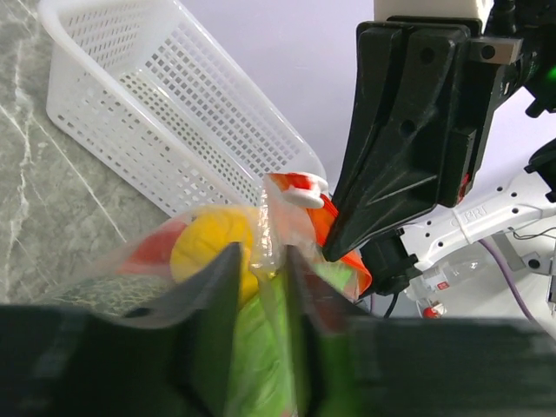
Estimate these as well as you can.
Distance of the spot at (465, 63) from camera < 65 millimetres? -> Nope
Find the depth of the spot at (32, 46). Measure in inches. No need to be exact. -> 14
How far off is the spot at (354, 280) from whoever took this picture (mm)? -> 215
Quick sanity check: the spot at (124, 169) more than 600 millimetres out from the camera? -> Nope
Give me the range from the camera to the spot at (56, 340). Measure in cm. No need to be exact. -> 3
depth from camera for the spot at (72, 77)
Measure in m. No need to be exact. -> 0.27
